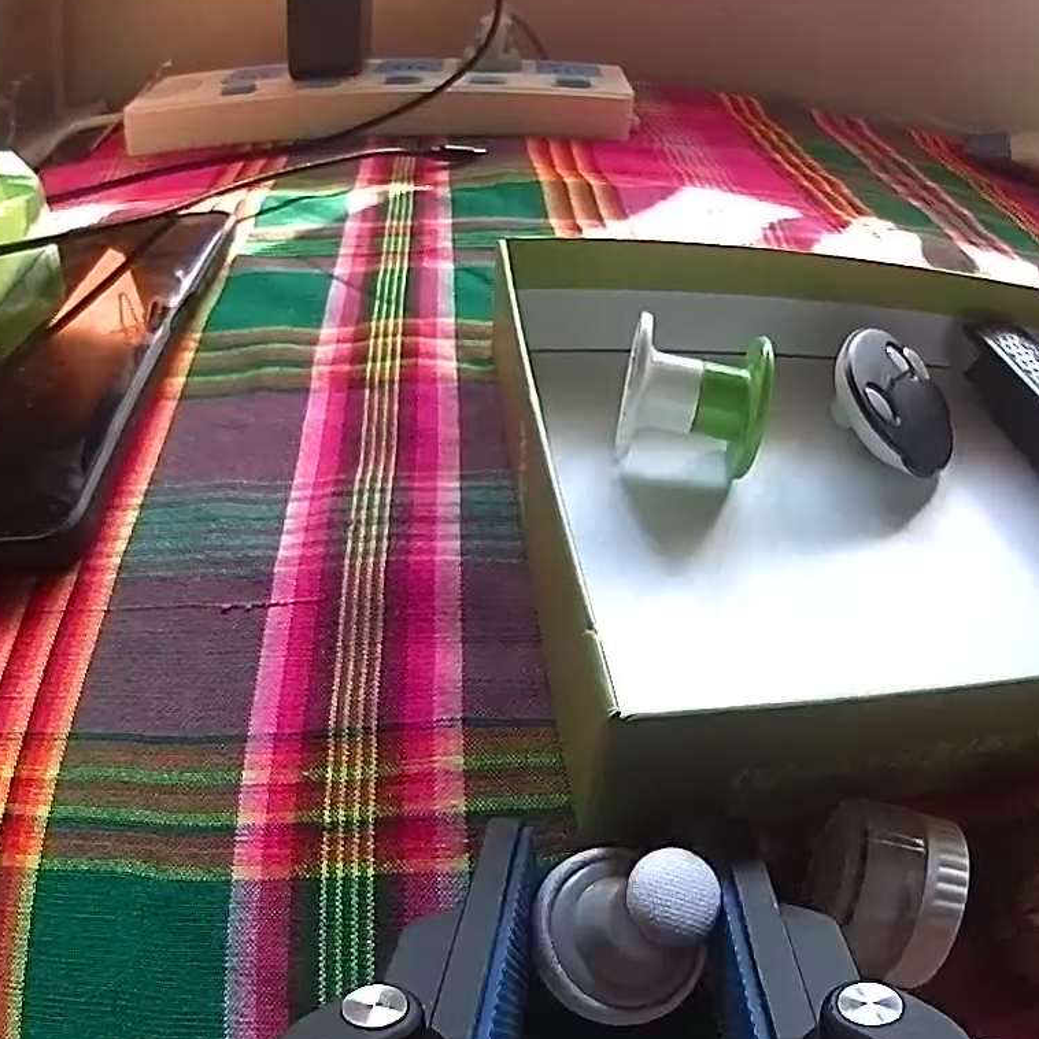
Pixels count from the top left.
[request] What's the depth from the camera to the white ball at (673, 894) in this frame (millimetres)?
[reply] 98 mm.
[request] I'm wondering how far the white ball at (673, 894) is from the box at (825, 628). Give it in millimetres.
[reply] 88 mm.
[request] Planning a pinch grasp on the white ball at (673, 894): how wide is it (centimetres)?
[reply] 1.2 cm.
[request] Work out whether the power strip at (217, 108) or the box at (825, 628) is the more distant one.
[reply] The power strip.
